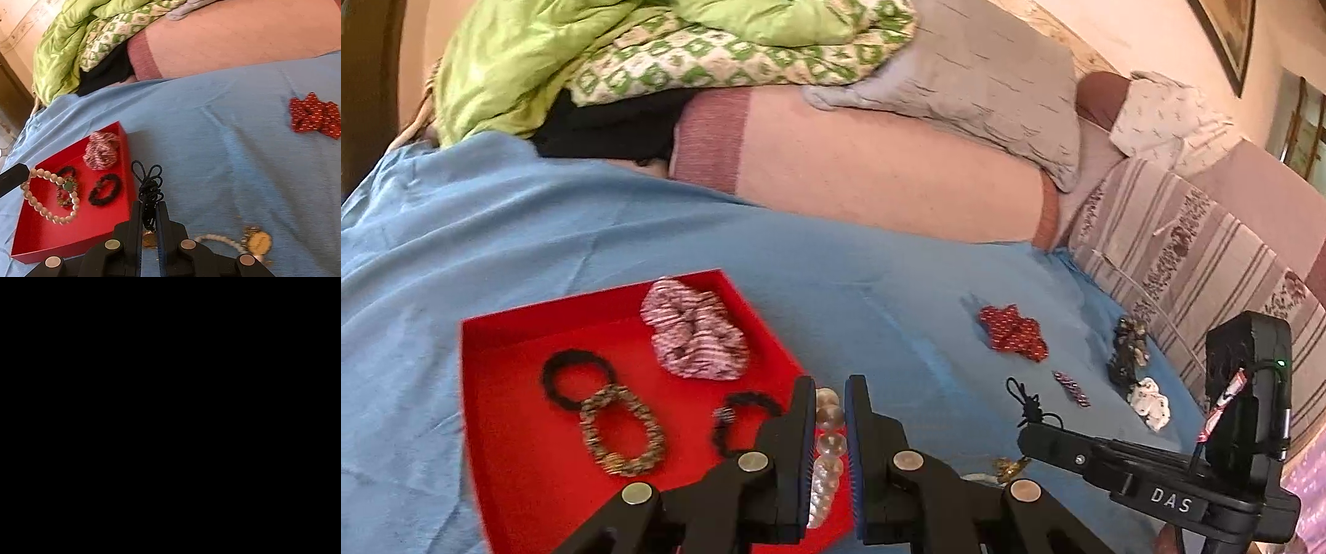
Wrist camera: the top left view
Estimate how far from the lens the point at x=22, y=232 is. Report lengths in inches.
about 9.4 inches
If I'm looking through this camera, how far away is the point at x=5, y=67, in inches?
about 32.0 inches
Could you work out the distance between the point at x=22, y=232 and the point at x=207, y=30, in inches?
about 25.0 inches
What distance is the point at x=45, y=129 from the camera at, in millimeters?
about 546 millimeters
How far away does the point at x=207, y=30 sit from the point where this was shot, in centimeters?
about 46.0 centimeters
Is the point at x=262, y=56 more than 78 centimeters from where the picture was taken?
no
